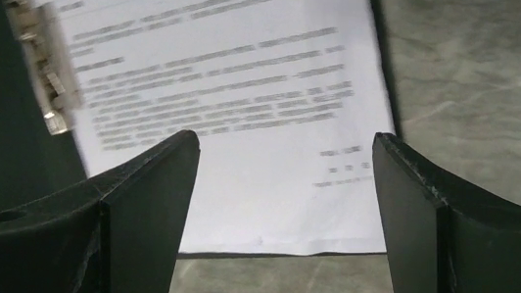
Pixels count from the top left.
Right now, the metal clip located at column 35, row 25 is 219 millimetres from the gripper tips.
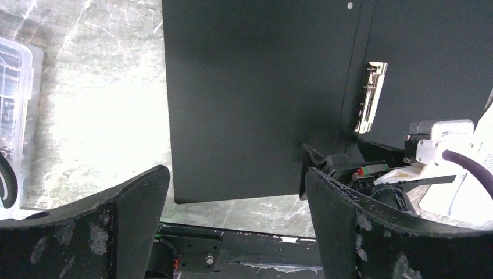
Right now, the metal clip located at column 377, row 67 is 288 millimetres from the gripper tips.
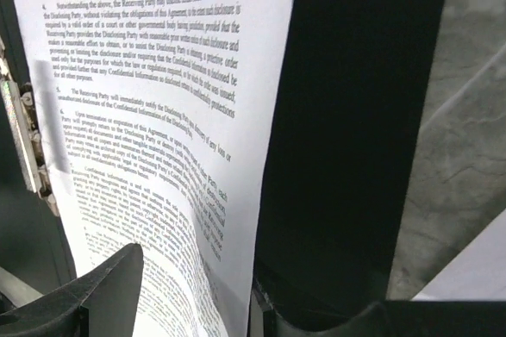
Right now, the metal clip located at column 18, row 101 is 154 millimetres from the gripper tips.
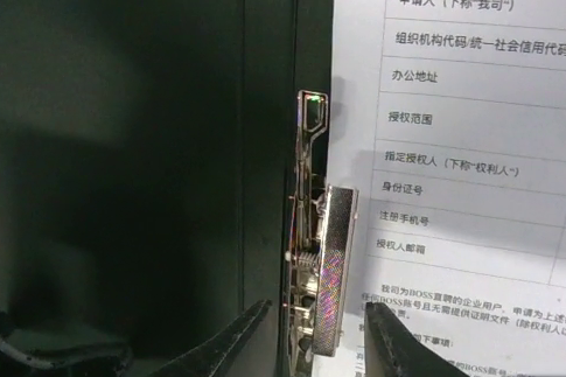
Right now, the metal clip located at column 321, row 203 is 53 millimetres from the gripper tips.
